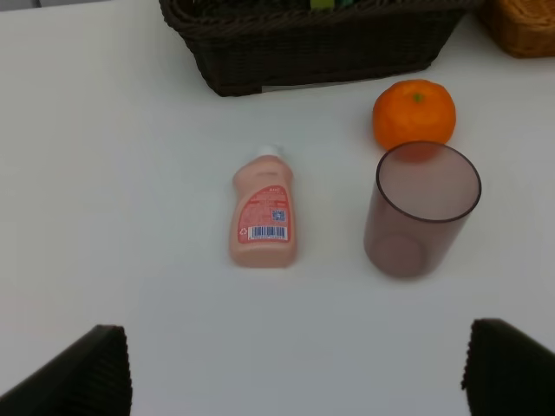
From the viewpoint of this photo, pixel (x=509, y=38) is 56.6cm away.
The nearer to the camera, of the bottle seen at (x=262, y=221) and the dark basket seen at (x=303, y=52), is the bottle.
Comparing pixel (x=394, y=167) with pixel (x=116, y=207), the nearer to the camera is pixel (x=394, y=167).
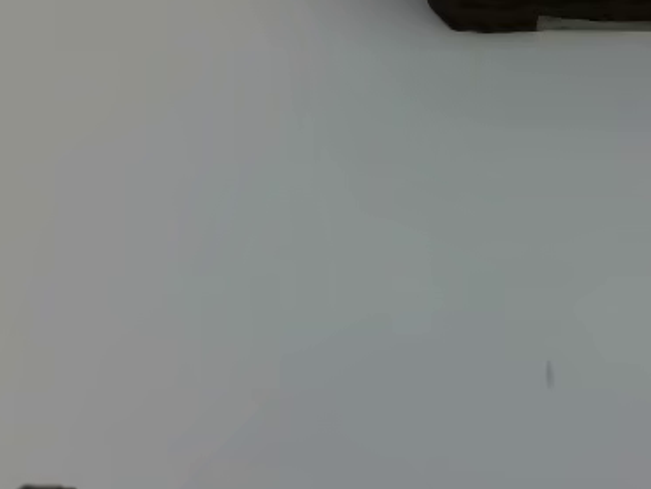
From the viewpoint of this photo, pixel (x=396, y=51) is 53.7cm away.
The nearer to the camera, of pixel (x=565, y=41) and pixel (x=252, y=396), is pixel (x=252, y=396).
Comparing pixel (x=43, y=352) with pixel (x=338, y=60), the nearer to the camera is pixel (x=43, y=352).
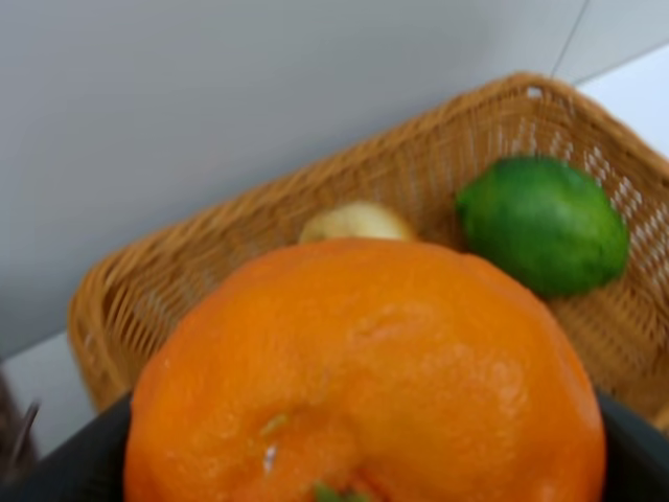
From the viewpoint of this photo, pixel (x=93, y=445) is 9.7cm away.
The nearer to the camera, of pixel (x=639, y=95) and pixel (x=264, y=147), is pixel (x=264, y=147).
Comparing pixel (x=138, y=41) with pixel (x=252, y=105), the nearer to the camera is pixel (x=138, y=41).
